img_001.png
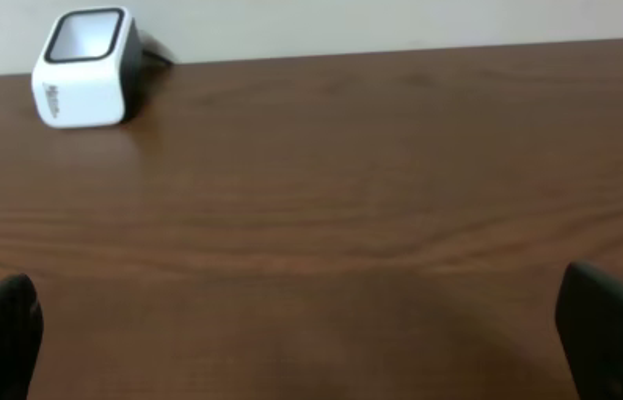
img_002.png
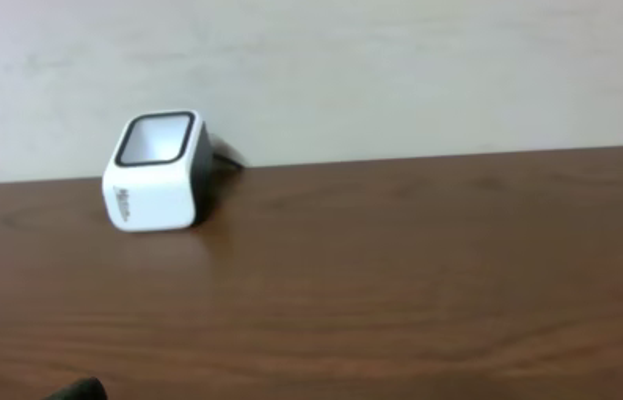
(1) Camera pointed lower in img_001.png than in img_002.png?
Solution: yes
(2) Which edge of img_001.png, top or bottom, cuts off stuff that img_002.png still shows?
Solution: top
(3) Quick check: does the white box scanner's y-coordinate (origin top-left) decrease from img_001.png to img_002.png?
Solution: no
